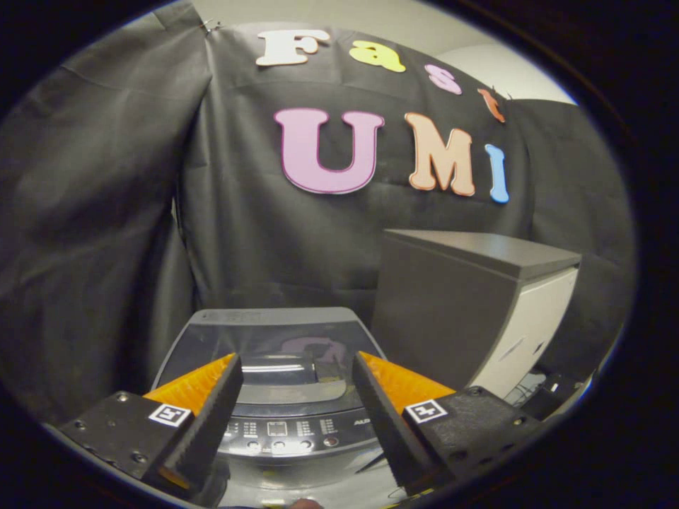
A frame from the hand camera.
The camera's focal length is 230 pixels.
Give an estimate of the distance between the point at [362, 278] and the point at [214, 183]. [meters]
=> 0.48 m
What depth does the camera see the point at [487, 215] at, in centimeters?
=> 72 cm
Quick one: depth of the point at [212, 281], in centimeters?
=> 52 cm
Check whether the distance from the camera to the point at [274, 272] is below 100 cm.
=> yes
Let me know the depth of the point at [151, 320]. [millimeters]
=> 374 mm
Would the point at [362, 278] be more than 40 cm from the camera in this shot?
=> yes
